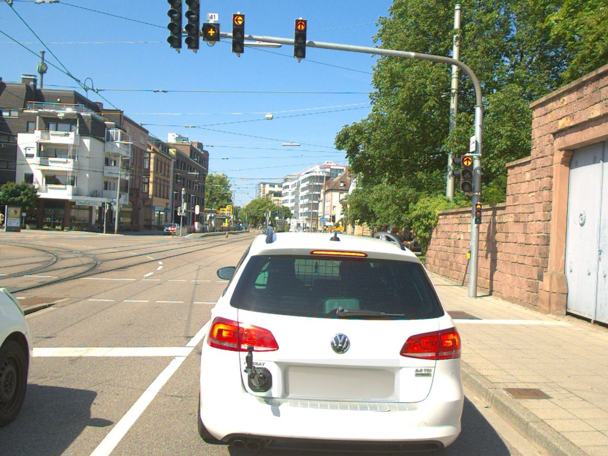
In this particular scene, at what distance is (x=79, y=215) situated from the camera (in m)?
71.6

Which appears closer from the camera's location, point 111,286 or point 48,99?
point 111,286

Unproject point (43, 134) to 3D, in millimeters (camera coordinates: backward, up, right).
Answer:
(-68379, 9611, -28105)

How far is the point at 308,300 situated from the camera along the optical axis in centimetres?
373

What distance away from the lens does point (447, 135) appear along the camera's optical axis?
27207mm

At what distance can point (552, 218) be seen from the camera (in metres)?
11.7

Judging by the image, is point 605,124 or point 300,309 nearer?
point 300,309

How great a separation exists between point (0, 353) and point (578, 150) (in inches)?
397

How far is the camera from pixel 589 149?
10.9m

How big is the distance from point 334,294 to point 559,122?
29.8ft

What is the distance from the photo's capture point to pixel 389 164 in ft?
96.3

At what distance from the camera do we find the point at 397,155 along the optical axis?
26.6 meters

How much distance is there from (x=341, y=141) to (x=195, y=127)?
253 inches

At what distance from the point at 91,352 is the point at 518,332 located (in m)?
5.84

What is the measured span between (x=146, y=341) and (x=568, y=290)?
24.8 feet

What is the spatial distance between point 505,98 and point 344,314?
18.0 metres

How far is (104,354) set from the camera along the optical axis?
725 centimetres

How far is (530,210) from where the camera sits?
41.8 feet

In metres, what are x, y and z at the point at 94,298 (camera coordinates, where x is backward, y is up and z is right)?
(-12.41, -1.33, -4.10)

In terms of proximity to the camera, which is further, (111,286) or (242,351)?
(111,286)

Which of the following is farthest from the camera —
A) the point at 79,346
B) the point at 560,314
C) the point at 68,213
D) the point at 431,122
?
the point at 68,213

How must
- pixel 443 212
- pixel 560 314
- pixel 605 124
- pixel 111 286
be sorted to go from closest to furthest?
1. pixel 605 124
2. pixel 560 314
3. pixel 111 286
4. pixel 443 212

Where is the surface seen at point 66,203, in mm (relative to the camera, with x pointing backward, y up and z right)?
(-70189, 2554, -26348)
